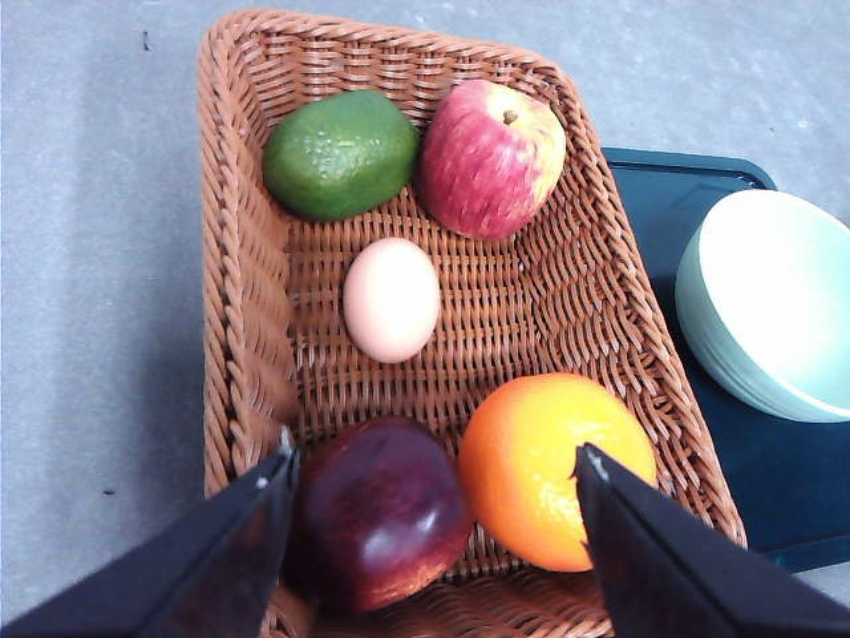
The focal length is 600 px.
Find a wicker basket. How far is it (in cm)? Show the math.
Location: (553, 298)
Endpoints: (459, 439), (494, 44)
Size in the image = √((494 - 459)² + (439 - 44)²) = 397 px
Actual size ≈ 21.4 cm
Depth = focal length × actual size / size in the image = 600 × 21.4 / 397 = 32.3 cm
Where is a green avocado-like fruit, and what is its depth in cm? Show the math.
Location: (340, 156)
Endpoints: (270, 190), (409, 121)
Size in the image = √((409 - 270)² + (190 - 121)²) = 155 px
Actual size ≈ 7.5 cm
Depth = focal length × actual size / size in the image = 600 × 7.5 / 155 = 29.0 cm
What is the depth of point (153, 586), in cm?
7.7
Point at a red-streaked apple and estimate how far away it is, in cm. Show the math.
Location: (494, 149)
Endpoints: (457, 232), (520, 93)
Size in the image = √((520 - 457)² + (232 - 93)²) = 153 px
Actual size ≈ 7.6 cm
Depth = focal length × actual size / size in the image = 600 × 7.6 / 153 = 29.8 cm
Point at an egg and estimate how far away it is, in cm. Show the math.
Location: (391, 291)
Endpoints: (391, 238), (391, 362)
Size in the image = 362 - 238 = 124 px
Actual size ≈ 5.7 cm
Depth = focal length × actual size / size in the image = 600 × 5.7 / 124 = 27.6 cm
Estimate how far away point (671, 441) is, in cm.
26.1
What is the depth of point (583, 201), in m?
0.315
